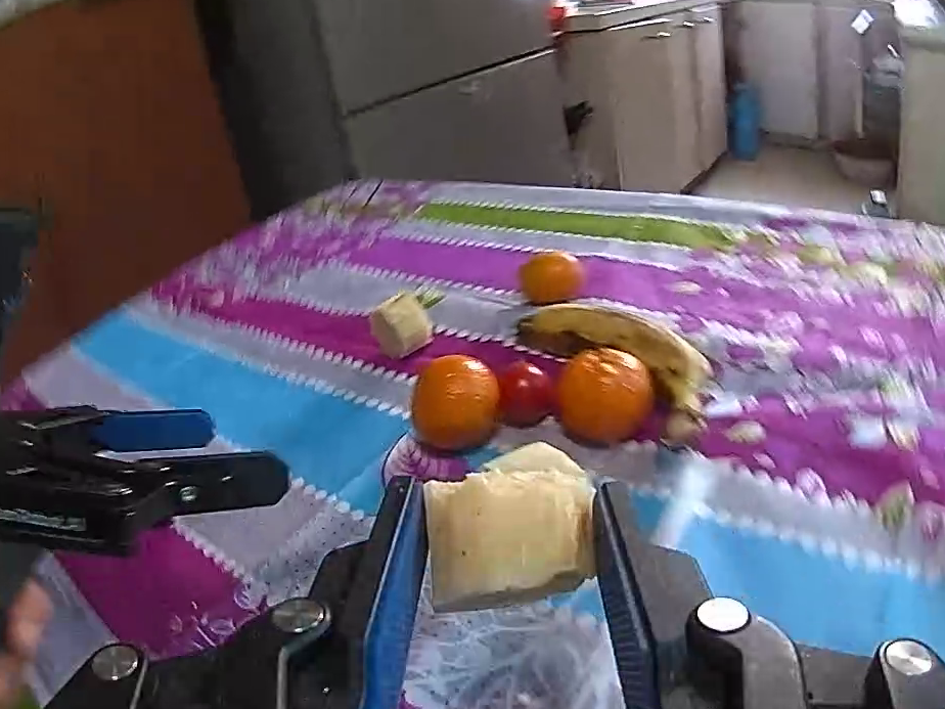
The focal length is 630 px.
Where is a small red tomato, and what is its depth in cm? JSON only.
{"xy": [526, 389], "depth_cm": 29.2}
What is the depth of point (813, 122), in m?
2.551
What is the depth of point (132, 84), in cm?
83.1
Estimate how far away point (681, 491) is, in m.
0.245
